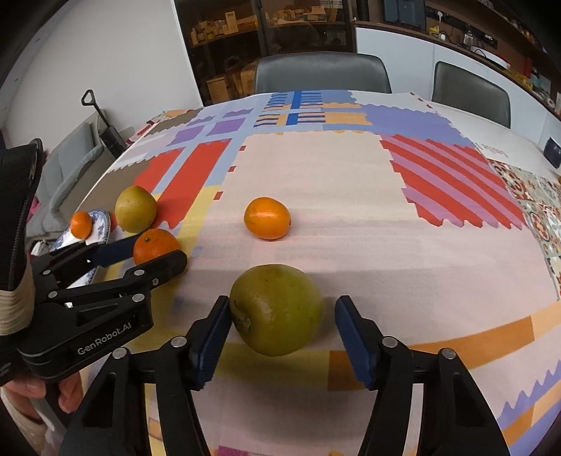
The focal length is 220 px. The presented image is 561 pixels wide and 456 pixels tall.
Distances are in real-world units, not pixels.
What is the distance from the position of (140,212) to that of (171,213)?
3.8 centimetres

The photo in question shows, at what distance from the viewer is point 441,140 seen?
246mm

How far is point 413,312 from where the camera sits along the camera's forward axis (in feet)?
0.39

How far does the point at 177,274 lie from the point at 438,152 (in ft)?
1.10

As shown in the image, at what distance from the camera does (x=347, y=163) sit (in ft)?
0.72

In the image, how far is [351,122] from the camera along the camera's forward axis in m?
0.29

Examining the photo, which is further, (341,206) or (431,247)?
(341,206)

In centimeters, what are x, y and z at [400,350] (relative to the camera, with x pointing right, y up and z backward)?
(4.5, -4.1, -6.7)

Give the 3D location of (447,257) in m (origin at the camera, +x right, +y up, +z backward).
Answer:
(0.129, -0.013, -0.135)

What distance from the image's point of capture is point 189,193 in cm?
22.5

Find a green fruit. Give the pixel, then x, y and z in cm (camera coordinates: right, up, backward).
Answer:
[276, 309], at (-0.3, -2.9, -8.9)

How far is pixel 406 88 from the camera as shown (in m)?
0.71

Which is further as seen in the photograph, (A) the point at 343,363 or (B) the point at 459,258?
(B) the point at 459,258

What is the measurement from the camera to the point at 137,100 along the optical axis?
45.10 inches

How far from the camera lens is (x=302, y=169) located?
220 mm

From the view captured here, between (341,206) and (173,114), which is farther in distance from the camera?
(173,114)

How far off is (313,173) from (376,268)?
0.12m

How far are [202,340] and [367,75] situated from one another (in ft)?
2.10
